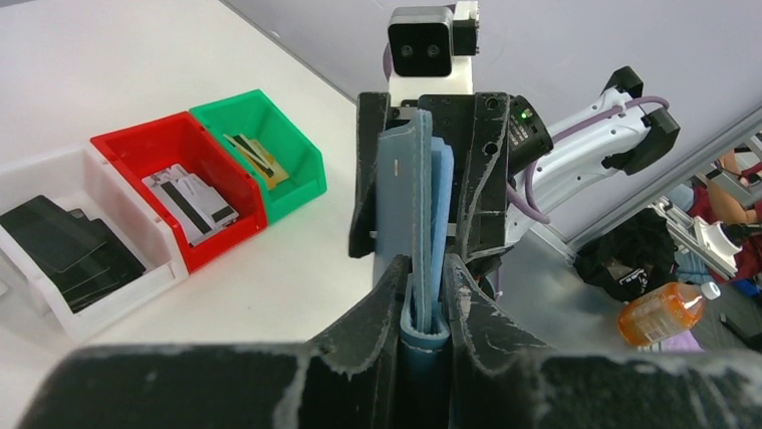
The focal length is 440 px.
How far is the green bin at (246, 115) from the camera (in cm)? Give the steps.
Real size ≈ 18.3 cm
Opposite edges: (231, 98), (305, 203)
Apparent size = √((305 − 231)² + (203 − 98)²) = 128 px
Distance from the camera = focal length × real size ÷ apparent size = 440 × 18.3 ÷ 128 = 62.9 cm
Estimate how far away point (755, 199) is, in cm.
94.5
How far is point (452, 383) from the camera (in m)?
0.093
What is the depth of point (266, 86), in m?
0.779
